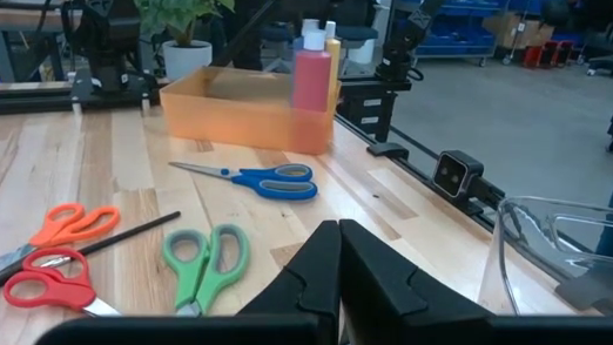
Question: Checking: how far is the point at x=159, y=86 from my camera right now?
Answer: about 27.9 in

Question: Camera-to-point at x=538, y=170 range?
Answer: about 94.3 in

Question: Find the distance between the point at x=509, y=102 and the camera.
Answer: about 145.0 in

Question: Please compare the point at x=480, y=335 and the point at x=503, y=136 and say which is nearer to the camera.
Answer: the point at x=480, y=335

